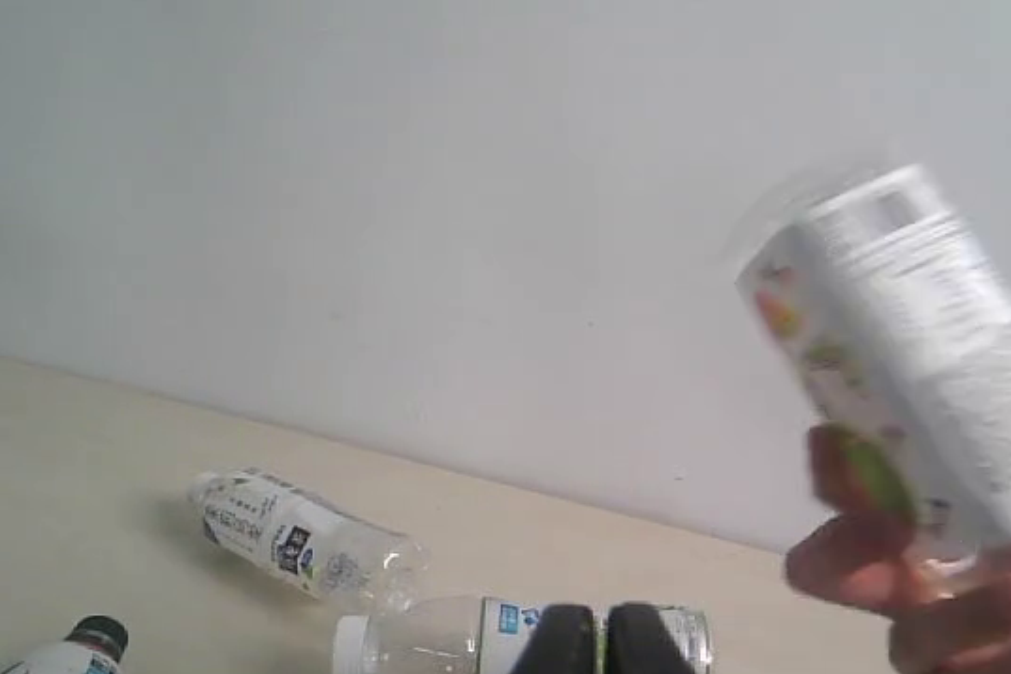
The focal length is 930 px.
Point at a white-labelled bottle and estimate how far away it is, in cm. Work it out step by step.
Location: (354, 563)
Endpoints: (191, 489), (414, 590)
Apparent size = sqrt((414 - 191)**2 + (590 - 489)**2) = 245 px
Physical size ~ 18.0 cm
Distance from the camera = focal length * physical size / apparent size = 930 * 18.0 / 245 = 68.3 cm
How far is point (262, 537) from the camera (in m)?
0.645
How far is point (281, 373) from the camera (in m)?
0.877
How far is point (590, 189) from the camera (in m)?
0.714
